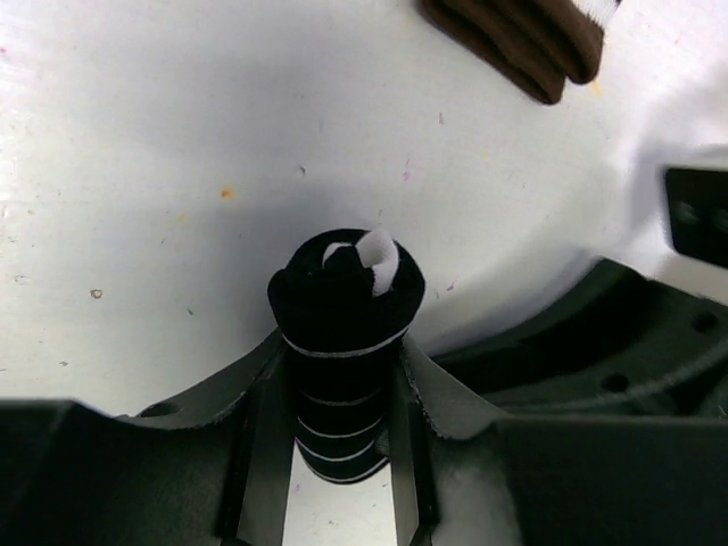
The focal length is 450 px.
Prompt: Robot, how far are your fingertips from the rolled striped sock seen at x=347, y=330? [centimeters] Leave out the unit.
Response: 4.3

